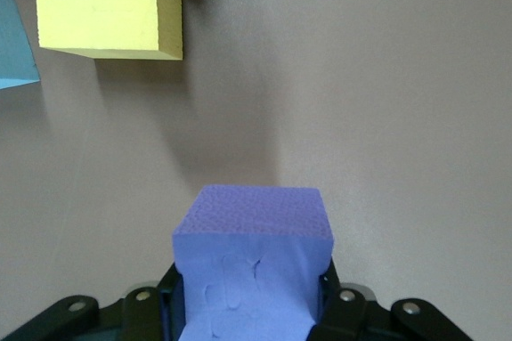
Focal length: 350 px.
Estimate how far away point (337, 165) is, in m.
0.260
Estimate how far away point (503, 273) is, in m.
0.280
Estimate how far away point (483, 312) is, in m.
0.285
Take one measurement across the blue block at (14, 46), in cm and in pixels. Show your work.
Actual size ~ 5.9 cm
Edges: (14, 0), (14, 86)
Size in the image = 86 - 0 = 86 px
